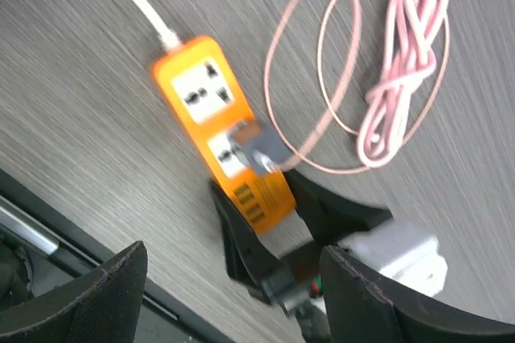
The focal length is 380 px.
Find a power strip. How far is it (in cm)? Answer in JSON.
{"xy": [195, 77], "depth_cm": 25.6}
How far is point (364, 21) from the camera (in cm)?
33.3
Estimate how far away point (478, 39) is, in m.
0.394
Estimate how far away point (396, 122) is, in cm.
32.2
